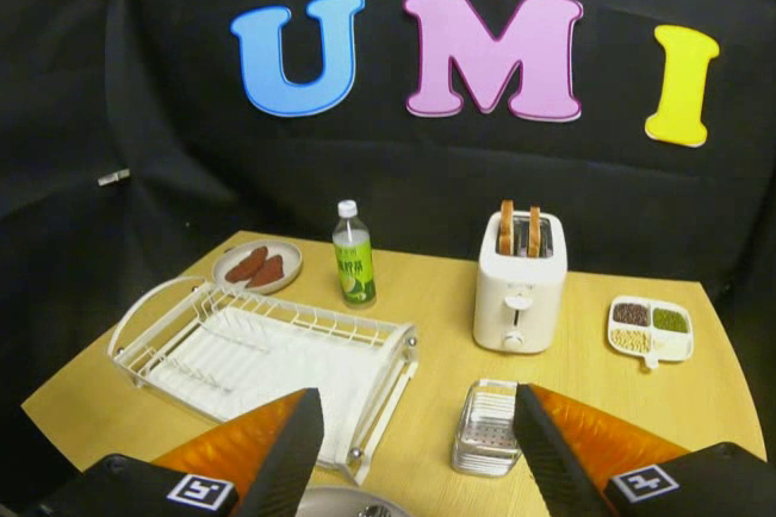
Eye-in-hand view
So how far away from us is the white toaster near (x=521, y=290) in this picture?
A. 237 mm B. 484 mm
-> B
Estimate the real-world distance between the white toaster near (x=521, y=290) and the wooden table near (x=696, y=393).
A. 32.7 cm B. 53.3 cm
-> A
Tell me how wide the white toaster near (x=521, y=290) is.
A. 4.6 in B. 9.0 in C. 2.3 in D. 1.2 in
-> A
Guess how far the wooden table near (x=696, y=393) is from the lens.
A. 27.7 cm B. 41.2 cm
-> B
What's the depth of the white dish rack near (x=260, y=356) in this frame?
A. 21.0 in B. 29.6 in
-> A
